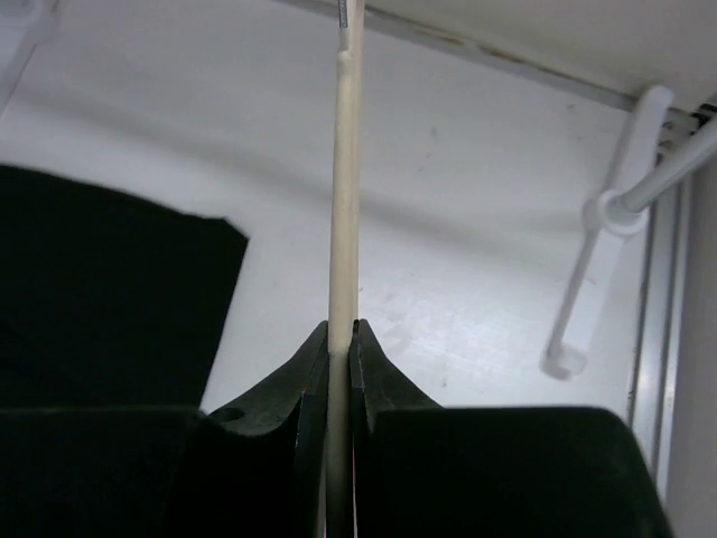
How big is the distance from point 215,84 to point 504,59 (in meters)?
0.356

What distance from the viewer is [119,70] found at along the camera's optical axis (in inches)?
19.83

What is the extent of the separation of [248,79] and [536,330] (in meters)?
0.426

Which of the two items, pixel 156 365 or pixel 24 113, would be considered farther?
pixel 24 113

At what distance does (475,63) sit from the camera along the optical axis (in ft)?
1.800

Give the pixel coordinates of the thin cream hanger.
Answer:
(345, 168)

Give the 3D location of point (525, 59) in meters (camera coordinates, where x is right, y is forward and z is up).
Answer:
(0.209, 0.556, 0.269)

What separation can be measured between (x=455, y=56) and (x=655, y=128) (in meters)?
0.253

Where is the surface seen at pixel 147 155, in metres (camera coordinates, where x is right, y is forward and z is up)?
(-0.230, 0.475, 0.126)

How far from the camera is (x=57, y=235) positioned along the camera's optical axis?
0.433 metres

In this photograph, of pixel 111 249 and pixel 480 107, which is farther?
pixel 480 107

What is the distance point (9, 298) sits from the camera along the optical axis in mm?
407

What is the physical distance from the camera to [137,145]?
1.566 ft

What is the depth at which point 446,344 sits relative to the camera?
440mm

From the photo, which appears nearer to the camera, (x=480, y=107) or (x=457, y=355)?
(x=457, y=355)

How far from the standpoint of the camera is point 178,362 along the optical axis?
0.408 m

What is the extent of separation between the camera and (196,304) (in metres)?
0.427

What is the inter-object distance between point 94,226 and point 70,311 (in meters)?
0.088
